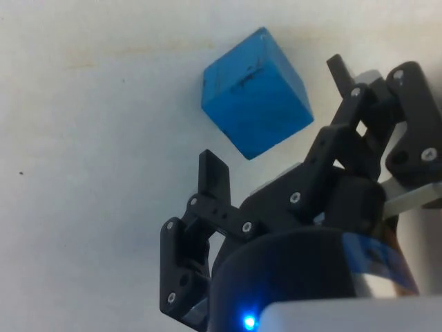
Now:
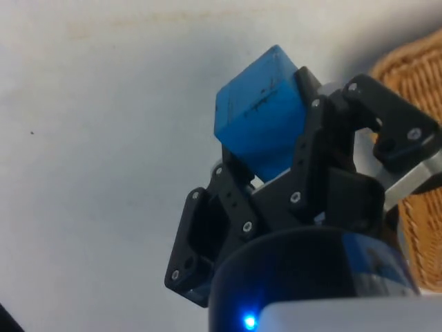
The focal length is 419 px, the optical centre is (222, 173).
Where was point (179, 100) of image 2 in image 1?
[198, 141]
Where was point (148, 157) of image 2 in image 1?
[158, 202]
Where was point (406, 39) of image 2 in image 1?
out of view
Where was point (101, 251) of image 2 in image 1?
[99, 298]
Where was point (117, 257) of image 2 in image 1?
[117, 305]
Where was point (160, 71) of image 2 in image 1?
[178, 109]
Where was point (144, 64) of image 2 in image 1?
[159, 100]
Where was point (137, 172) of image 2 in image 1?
[144, 218]
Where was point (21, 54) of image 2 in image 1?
[7, 85]
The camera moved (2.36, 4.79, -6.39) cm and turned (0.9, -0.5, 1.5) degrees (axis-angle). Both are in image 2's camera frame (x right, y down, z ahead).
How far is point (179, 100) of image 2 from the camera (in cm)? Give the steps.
Same point in image 1: (198, 141)
Lens distortion: small
With the camera's turn undone = (198, 141) rotated by (-0.9, 0.5, -1.5) degrees = (201, 148)
Parallax in y = 148 - 100 = 48 px
Pixels from centre = 148 - 173 = -25 px
Depth = (focal length * move down - pixels from centre * move ahead) / parallax = (419 * 4.79 - (-25) * (-6.39)) / 48 = (2007.01 - 159.75) / 48 = 1847.26 / 48 = 38.5 cm
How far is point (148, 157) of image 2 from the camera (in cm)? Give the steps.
Same point in image 1: (158, 202)
Lens distortion: small
With the camera's turn undone = (158, 202) rotated by (-0.9, 0.5, -1.5) degrees = (163, 210)
Parallax in y = 210 - 157 = 53 px
Pixels from centre = 210 - 173 = 37 px
Depth = (focal length * move down - pixels from centre * move ahead) / parallax = (419 * 4.79 - 37 * (-6.39)) / 53 = (2007.01 - (-236.43)) / 53 = 2243.44 / 53 = 42.3 cm
